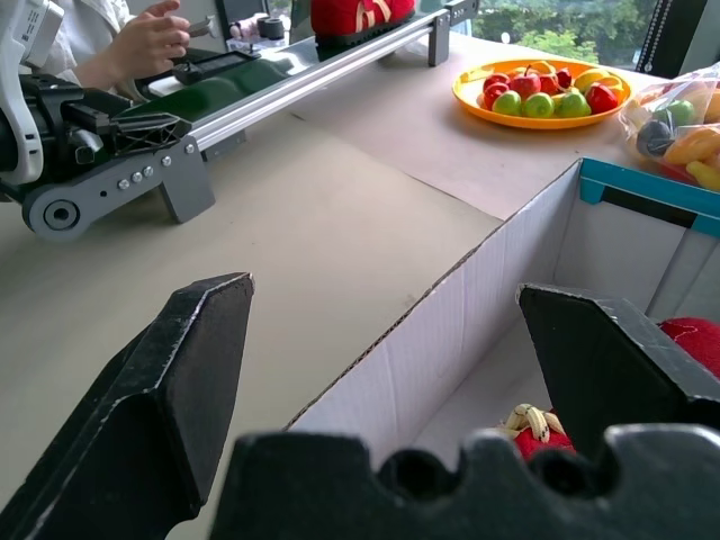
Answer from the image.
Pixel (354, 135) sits 46.7 centimeters from the camera.
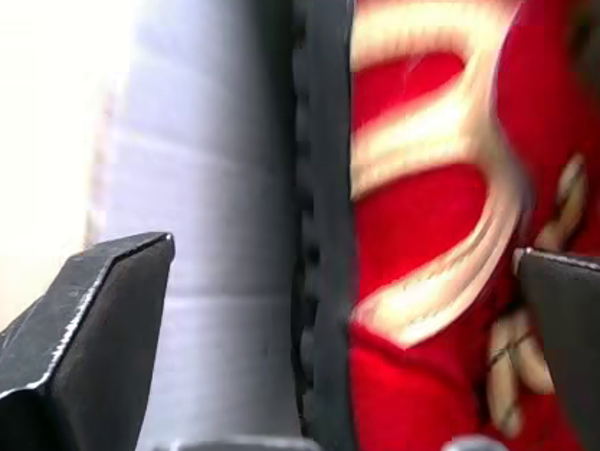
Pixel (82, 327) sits 6.7 centimeters from the camera.
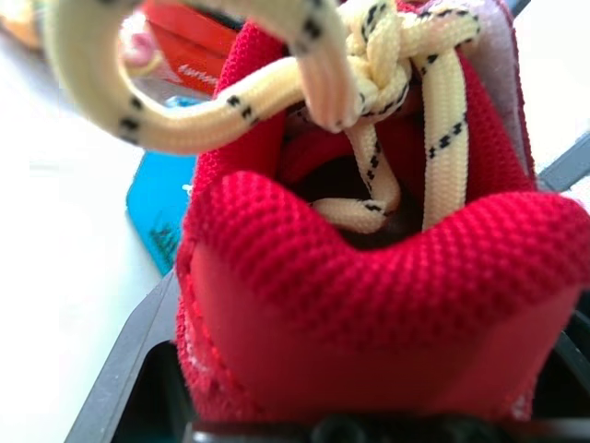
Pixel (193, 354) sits 5.9 centimeters from the camera.
